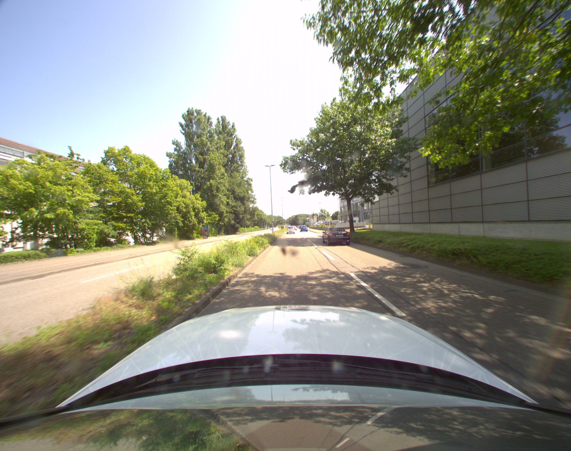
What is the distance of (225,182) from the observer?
46463 mm

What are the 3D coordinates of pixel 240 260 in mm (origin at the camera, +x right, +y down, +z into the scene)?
(-1756, 1292, 7684)

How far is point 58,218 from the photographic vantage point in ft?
48.5

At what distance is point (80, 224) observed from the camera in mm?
16999

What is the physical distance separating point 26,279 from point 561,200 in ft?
79.0

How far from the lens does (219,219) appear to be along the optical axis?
45.5 metres

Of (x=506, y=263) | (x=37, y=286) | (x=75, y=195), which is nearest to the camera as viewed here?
(x=506, y=263)

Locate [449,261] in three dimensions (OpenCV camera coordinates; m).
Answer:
(5.55, 1.27, 7.43)

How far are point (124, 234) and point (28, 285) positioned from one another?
15.1m

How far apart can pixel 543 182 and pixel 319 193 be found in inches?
600

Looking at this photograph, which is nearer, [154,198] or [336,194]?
[336,194]

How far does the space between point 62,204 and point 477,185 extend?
29355 millimetres

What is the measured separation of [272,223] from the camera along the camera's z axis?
31.0 metres

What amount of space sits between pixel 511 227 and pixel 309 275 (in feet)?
46.7

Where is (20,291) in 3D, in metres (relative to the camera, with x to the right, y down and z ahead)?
(-8.27, 2.05, 6.57)

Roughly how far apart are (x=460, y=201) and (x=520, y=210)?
4.33m

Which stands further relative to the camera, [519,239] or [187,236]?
[187,236]

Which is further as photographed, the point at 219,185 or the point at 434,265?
the point at 219,185

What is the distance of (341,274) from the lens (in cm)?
654

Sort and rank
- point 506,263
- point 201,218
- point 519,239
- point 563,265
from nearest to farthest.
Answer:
point 563,265 < point 506,263 < point 519,239 < point 201,218

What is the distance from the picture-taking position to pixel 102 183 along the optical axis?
18.8m

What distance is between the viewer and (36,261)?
13074mm

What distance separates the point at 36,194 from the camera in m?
13.8
